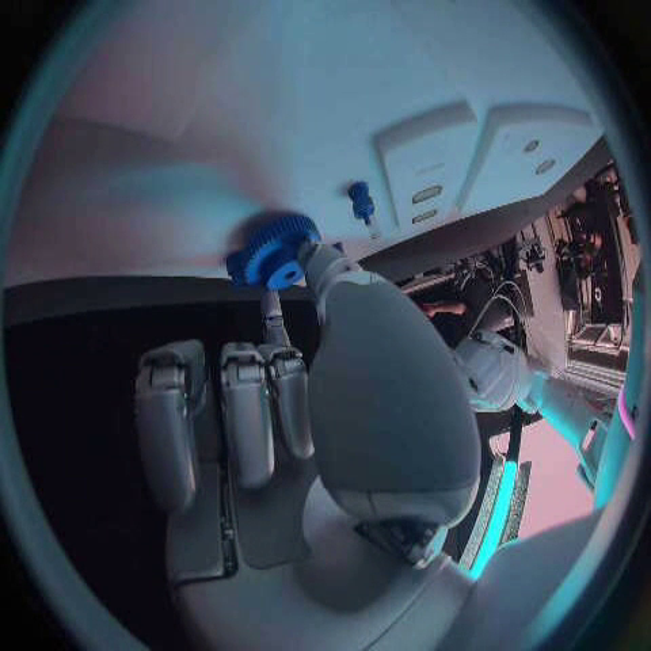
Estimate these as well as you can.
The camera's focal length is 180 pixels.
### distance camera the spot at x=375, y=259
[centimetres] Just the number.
27.0

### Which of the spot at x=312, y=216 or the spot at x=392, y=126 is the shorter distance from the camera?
spot at x=392, y=126

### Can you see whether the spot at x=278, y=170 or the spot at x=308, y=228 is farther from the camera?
spot at x=308, y=228

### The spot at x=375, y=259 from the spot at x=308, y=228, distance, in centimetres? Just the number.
17.7

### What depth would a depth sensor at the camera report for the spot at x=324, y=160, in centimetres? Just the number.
7.6

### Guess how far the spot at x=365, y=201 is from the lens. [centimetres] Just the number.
9.9

